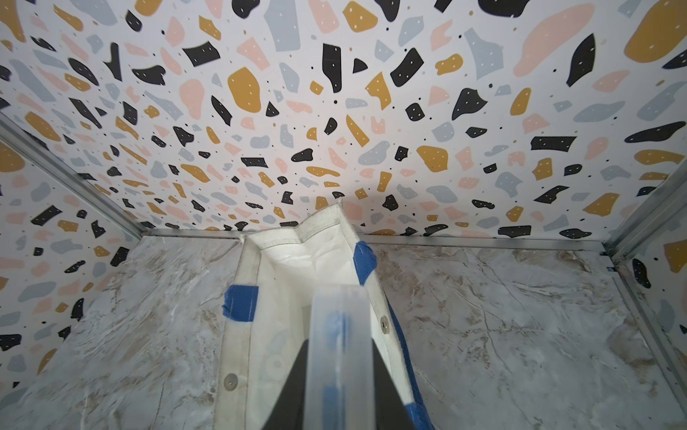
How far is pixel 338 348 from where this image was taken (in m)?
0.076

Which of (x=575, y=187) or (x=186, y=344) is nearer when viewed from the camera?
(x=575, y=187)

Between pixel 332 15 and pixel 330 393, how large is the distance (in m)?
0.351

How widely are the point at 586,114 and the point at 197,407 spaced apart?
0.723m

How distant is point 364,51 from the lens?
1.025ft

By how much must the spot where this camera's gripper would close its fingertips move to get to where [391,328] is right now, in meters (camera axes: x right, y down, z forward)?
(0.046, 0.045, 0.119)

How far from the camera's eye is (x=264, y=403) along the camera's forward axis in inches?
9.05

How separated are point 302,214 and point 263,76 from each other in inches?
11.72

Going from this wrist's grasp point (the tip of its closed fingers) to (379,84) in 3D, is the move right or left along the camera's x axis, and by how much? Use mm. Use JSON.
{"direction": "right", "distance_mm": 57}

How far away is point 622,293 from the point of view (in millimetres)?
391

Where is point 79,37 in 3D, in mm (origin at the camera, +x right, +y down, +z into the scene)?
(-393, -248, 363)

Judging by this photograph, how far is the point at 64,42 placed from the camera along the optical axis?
372 millimetres

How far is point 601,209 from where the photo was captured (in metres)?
0.411

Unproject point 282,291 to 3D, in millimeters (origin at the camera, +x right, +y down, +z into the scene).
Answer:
(-74, 97, 318)

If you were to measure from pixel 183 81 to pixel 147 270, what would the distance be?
19.69 inches

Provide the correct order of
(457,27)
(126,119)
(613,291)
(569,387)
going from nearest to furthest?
(457,27), (569,387), (613,291), (126,119)

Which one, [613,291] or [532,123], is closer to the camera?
[532,123]

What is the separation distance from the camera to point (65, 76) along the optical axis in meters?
0.416

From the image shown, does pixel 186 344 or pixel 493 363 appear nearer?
pixel 493 363

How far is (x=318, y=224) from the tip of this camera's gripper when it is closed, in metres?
0.229

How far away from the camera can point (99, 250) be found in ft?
2.246

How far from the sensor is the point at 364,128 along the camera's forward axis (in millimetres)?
392

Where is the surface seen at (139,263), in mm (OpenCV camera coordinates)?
(-550, 130, 663)

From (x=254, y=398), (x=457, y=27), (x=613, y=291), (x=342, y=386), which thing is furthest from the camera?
(x=613, y=291)

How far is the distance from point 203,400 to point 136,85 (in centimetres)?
51.9

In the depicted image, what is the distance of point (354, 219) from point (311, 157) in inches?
6.88

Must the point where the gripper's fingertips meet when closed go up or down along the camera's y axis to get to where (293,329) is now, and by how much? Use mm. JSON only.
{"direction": "down", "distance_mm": 91}
